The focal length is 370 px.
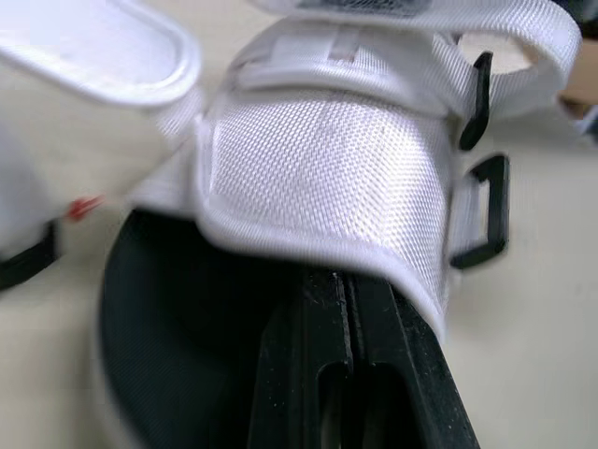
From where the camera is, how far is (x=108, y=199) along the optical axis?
0.139 metres

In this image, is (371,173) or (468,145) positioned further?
(468,145)

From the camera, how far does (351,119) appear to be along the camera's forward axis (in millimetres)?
88

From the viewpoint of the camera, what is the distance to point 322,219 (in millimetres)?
70

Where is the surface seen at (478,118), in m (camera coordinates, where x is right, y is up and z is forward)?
(0.051, 0.030, 0.104)

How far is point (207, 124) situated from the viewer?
9.7 cm

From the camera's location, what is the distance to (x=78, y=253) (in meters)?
0.120

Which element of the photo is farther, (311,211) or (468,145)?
(468,145)

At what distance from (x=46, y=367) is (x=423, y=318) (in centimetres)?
9.3

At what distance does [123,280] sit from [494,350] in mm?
110

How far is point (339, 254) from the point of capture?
0.066 metres

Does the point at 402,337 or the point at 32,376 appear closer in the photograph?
the point at 402,337

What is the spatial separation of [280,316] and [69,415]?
0.063 meters

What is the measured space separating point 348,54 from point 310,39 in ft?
0.043

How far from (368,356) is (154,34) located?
0.114 metres

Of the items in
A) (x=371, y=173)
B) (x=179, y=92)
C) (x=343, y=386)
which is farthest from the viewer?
(x=179, y=92)

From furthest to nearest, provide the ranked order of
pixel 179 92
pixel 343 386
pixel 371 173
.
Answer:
pixel 179 92 > pixel 371 173 > pixel 343 386

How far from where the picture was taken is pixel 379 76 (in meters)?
0.092

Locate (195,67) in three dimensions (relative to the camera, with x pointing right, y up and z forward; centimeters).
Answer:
(-3.4, 5.1, 12.0)

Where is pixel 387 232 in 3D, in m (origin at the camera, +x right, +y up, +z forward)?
(0.017, -0.002, 0.072)

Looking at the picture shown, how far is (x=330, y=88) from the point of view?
3.67 inches

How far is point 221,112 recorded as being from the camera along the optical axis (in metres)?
0.098

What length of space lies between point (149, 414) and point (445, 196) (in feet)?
0.285
